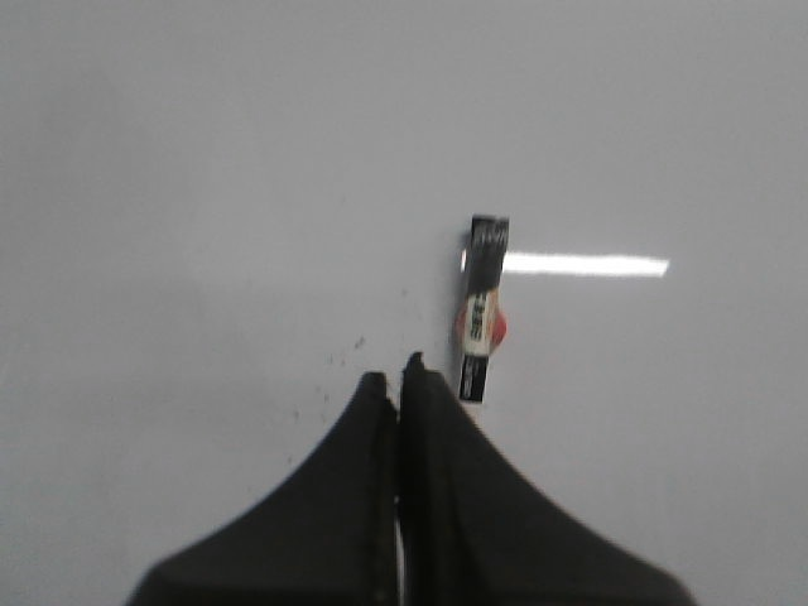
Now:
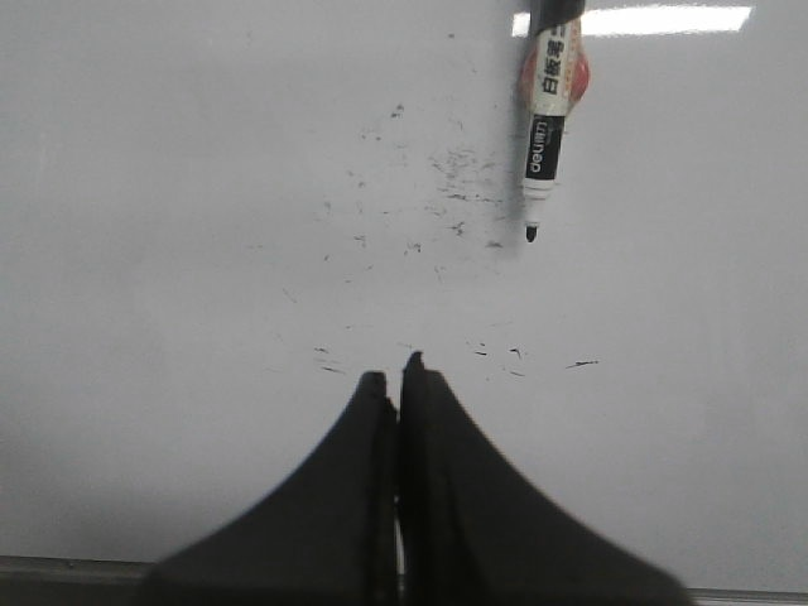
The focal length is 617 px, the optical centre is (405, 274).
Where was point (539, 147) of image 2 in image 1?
[469, 378]
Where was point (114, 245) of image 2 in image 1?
[102, 441]
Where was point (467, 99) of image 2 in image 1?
[415, 337]
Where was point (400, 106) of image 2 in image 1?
[361, 339]
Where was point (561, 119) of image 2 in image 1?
[485, 358]
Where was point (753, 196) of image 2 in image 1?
[635, 427]
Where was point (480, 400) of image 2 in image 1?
out of view
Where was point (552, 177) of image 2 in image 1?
[480, 400]
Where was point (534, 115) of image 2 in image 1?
[465, 354]
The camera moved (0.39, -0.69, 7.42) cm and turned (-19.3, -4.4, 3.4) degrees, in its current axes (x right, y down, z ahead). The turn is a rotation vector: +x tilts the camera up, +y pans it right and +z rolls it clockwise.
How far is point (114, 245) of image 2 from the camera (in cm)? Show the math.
In image 1: (102, 441)
Lens distortion: small
With the camera's turn undone = (102, 441) rotated by (19.3, 4.4, -3.4) degrees = (172, 242)
Disparity in x = 172 - 114 = 58 px
Pixels from centre = 172 - 405 = -233 px
Depth = (focal length * move right - pixels from centre * move ahead) / disparity = (617 * 0.39 - (-233) * 7.42) / 58 = (240.63 - (-1728.86)) / 58 = 1969.49 / 58 = 34.0 cm
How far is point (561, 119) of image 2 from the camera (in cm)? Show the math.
In image 1: (485, 358)
Lens distortion: small
With the camera's turn undone = (485, 358) rotated by (19.3, 4.4, -3.4) degrees = (534, 141)
Disparity in x = 534 - 561 = -27 px
Pixels from centre = 534 - 405 = 129 px
Depth = (focal length * move right - pixels from centre * move ahead) / disparity = (617 * 0.39 - 129 * 7.42) / (-27) = (240.63 - 957.18) / (-27) = -716.55 / (-27) = 26.5 cm
